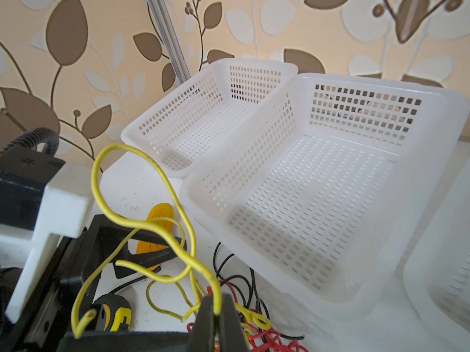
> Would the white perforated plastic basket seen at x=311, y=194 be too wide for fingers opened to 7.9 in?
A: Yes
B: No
A
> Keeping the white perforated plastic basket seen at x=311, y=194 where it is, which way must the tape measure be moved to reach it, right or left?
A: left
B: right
B
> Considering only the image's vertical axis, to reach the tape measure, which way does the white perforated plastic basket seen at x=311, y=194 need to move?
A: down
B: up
A
